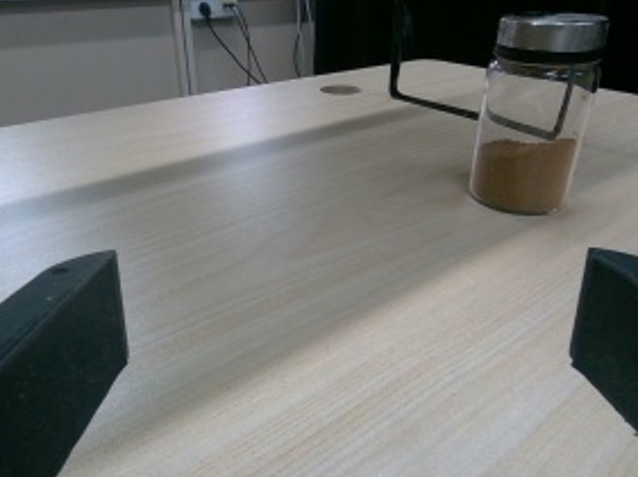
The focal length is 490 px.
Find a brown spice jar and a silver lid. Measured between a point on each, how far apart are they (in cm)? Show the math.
Brown spice jar: at (521, 169), depth ≈ 28.3 cm
Silver lid: at (568, 32), depth ≈ 24.3 cm
Difference in the image plane ≈ 6.4 cm
Depth difference = 28.3 - 24.3 = 4.0 cm
Total distance = √(difference in the image plane² + depth difference²) = √(6.4² + 4.0²) = 7.5 cm
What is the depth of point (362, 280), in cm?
23.5
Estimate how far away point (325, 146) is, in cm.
40.6
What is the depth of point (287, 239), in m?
0.27
